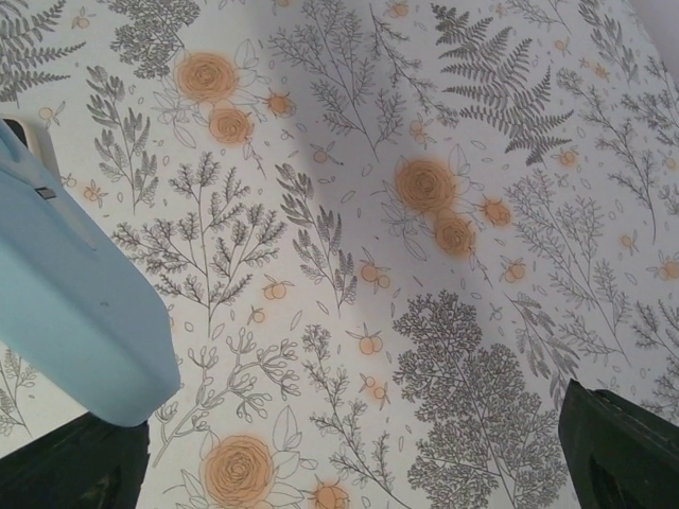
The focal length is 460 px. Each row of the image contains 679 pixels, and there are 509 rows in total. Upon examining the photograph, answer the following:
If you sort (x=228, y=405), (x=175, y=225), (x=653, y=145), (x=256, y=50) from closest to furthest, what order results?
(x=228, y=405), (x=175, y=225), (x=256, y=50), (x=653, y=145)

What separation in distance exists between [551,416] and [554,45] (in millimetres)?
300

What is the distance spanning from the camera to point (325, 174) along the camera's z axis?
317 millimetres

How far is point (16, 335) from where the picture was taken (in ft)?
0.23

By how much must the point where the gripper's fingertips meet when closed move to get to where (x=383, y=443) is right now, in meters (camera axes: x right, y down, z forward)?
(0.022, 0.081, 0.180)

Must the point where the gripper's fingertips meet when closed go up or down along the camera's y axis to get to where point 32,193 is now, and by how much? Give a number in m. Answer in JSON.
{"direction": "up", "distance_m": 0.048}

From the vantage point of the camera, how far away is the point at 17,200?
88 millimetres

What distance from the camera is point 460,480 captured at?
27.6cm

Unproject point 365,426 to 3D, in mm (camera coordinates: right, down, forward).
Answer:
(16, 105, 276)

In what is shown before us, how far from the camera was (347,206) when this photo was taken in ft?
1.03

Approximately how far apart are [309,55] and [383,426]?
0.873ft

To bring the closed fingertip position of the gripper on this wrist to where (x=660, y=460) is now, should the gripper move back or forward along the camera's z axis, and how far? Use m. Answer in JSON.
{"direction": "back", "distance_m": 0.027}

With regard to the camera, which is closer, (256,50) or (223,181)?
(223,181)

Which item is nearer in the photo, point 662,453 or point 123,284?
point 662,453

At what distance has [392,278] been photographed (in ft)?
1.00

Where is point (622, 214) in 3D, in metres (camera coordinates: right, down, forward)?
(0.220, -0.031, 0.344)

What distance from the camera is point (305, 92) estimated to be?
33.2cm

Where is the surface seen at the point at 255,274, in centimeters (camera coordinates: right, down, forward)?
(-5.3, 1.3, 29.1)

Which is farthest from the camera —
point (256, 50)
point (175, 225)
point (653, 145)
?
point (653, 145)

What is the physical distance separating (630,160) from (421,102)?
179 mm

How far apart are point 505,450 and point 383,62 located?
0.29m

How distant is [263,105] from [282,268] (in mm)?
119

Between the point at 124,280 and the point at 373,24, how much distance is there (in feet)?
1.05

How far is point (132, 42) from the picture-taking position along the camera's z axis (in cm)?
32.1

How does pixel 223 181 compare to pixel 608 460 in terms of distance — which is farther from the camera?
pixel 223 181

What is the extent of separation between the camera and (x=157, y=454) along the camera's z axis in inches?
10.11

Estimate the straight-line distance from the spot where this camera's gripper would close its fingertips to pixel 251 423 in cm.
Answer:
19.3
